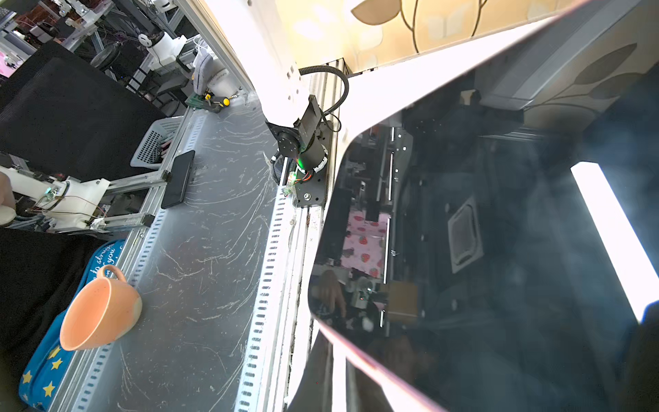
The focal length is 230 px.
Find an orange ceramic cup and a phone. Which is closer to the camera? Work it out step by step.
Orange ceramic cup: pixel (88, 313), depth: about 46.0 cm
Phone: pixel (182, 166), depth: about 65.5 cm
Comparison: 46.0 < 65.5
Answer: orange ceramic cup
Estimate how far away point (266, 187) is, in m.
0.510
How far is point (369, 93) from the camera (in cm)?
52.2
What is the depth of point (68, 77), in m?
1.031
